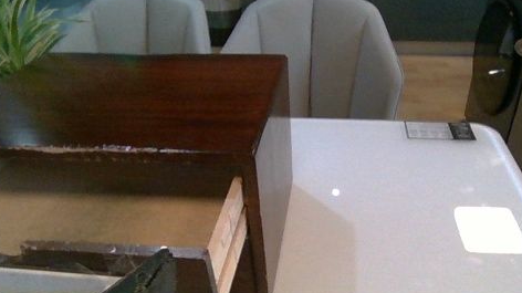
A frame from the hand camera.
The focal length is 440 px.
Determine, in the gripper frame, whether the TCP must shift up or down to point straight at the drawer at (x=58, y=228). Move the gripper down.
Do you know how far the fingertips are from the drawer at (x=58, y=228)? Something like 41.7 cm.
